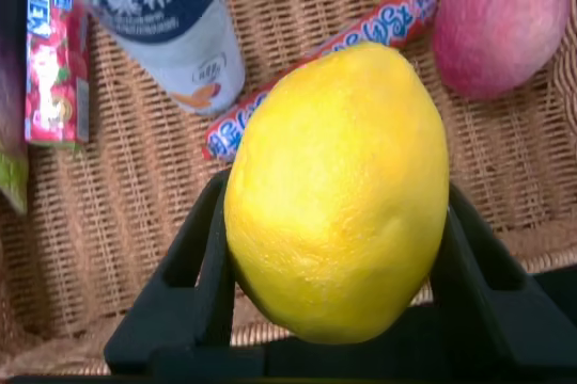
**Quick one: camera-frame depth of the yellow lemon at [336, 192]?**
7.8 cm

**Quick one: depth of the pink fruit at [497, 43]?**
17.7 cm

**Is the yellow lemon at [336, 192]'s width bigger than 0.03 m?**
yes

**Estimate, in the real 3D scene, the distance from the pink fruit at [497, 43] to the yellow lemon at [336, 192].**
15.7 cm

